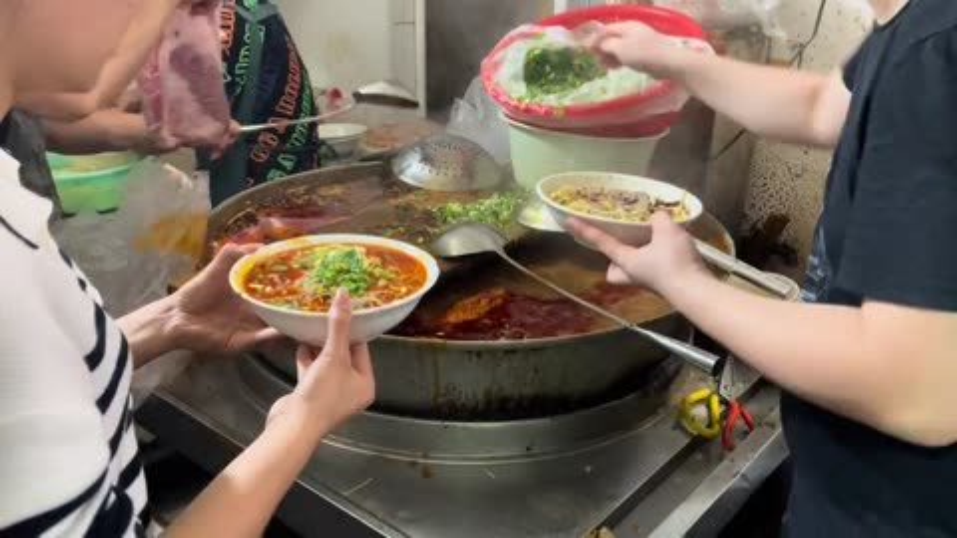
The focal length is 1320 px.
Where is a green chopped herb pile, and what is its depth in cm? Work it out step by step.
Pixel: (481, 212)
Opposite edges: (437, 216), (517, 206)
Size in the image = sqrt((517 - 437)^2 + (216 - 206)^2) = 81 px
Real size: about 11.8 cm
Depth = focal length * real size / size in the image = 1320 * 11.8 / 81 = 192.3 cm
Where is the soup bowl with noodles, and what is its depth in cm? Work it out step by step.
Pixel: (327, 269)
Opposite edges: (232, 285), (437, 279)
Size in the image = sqrt((437 - 232)^2 + (285 - 279)^2) = 205 px
Real size: about 22.6 cm
Depth = focal length * real size / size in the image = 1320 * 22.6 / 205 = 145.5 cm
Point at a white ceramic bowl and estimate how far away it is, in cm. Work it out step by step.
Pixel: (321, 319)
Opposite edges: (238, 293), (437, 279)
Size in the image = sqrt((437 - 238)^2 + (293 - 279)^2) = 199 px
Real size: about 20.4 cm
Depth = focal length * real size / size in the image = 1320 * 20.4 / 199 = 135.3 cm
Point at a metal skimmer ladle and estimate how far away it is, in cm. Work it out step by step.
Pixel: (497, 242)
Opposite edges: (445, 232), (720, 367)
Size in the image = sqrt((720 - 445)^2 + (367 - 232)^2) = 306 px
Real size: about 40.9 cm
Depth = focal length * real size / size in the image = 1320 * 40.9 / 306 = 176.4 cm
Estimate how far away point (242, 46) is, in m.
2.42
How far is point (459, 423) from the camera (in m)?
1.53
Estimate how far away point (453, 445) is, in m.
1.53
